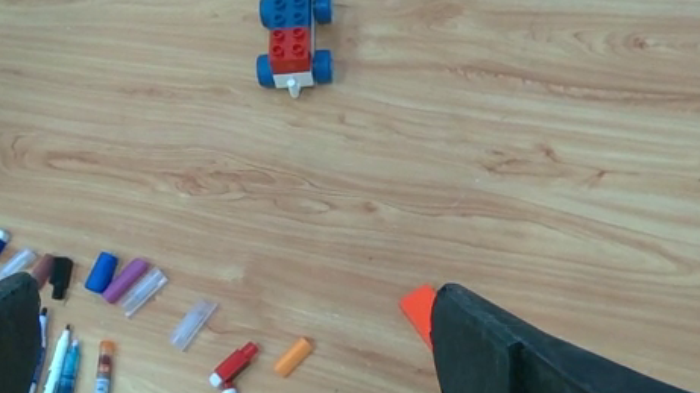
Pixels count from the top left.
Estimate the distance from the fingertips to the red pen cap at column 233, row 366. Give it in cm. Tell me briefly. I estimate 32.5 cm.
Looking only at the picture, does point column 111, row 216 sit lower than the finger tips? Nope.
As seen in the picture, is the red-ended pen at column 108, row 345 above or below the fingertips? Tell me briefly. In the picture, the red-ended pen at column 108, row 345 is below the fingertips.
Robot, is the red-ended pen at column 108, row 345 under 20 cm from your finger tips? Nope
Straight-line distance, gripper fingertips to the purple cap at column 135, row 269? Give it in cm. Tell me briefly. I estimate 37.3 cm.
